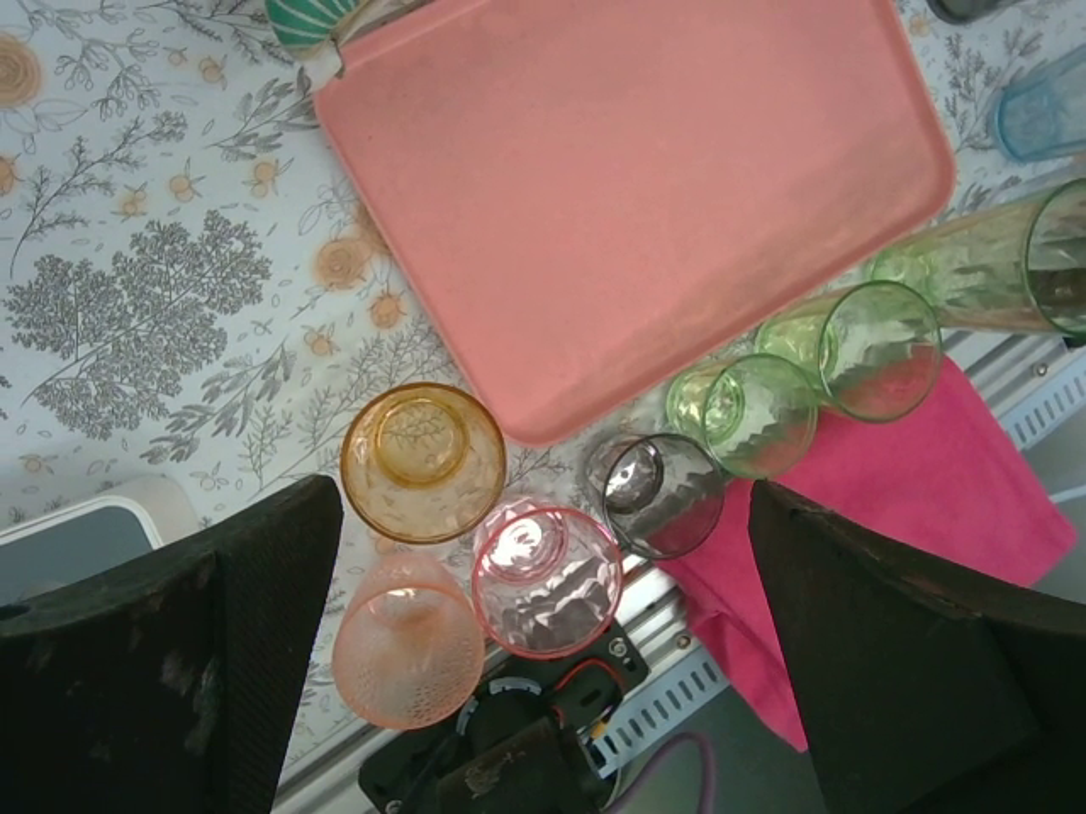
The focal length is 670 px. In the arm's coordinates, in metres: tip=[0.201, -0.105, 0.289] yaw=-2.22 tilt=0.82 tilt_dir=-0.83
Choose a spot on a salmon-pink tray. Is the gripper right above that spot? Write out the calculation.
Salmon-pink tray: at (601, 185)
Spot straight below the gripper: (466, 416)
Offset right in the picture ≈ 0.092 m
Offset up in the picture ≈ 0.144 m
Picture right, in the arm's axes = (cos(yaw), sin(yaw)) = (cos(-2.22), sin(-2.22)) = (-0.605, -0.797)
Picture up, in the arm's axes = (-sin(yaw), cos(yaw)) = (0.797, -0.605)
Move = offset right × picture right + offset up × picture up = 0.092 × (-0.605, -0.797) + 0.144 × (0.797, -0.605) = (0.059, -0.160) m
Target = tip + move = (0.201, -0.105) + (0.059, -0.160) = (0.260, -0.265) m
Length of the move = √(0.059² + (-0.160)²) = 0.171 m
Lined up (within 0.02 m)? 0.171 ≥ 0.02, so no
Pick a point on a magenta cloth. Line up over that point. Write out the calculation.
Magenta cloth: at (937, 479)
Spot straight below the gripper: (466, 416)
Offset right in the picture ≈ 0.326 m
Offset up in the picture ≈ -0.050 m
Picture right, in the arm's axes = (cos(yaw), sin(yaw)) = (cos(-2.22), sin(-2.22)) = (-0.605, -0.797)
Picture up, in the arm's axes = (-sin(yaw), cos(yaw)) = (0.797, -0.605)
Move = offset right × picture right + offset up × picture up = 0.326 × (-0.605, -0.797) + (-0.050) × (0.797, -0.605) = (-0.237, -0.230) m
Target = tip + move = (0.201, -0.105) + (-0.237, -0.230) = (-0.036, -0.335) m
Length of the move = √((-0.237)² + (-0.230)²) = 0.330 m
Lined up before the move (within 0.02 m)? 0.330 ≥ 0.02, so no
